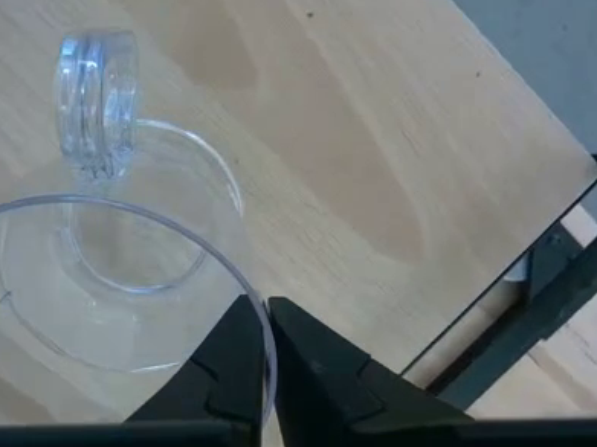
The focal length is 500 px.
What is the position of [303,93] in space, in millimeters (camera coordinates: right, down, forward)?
(1, -46, 180)

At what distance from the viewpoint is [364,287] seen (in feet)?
0.648

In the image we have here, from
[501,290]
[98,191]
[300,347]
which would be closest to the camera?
[300,347]

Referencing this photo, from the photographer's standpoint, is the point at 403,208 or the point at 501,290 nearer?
the point at 403,208

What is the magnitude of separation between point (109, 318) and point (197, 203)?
5.4cm

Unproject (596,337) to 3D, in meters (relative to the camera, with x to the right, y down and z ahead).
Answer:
(0.219, 0.086, 0.400)

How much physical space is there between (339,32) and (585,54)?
133.0cm

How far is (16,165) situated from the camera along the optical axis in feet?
0.534

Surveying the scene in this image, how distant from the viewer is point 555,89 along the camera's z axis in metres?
1.283

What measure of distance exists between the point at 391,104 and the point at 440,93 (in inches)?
0.73

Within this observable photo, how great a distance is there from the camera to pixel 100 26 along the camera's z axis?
161 mm

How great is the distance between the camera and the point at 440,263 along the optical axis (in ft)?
0.663

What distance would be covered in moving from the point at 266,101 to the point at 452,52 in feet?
0.228

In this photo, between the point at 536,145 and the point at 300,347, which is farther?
the point at 536,145

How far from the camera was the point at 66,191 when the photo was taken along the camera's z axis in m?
0.166

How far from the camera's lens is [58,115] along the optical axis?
0.532 ft

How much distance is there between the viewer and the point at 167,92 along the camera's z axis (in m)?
0.170

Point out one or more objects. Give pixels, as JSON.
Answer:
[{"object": "clear glass", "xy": [70, 295]}]
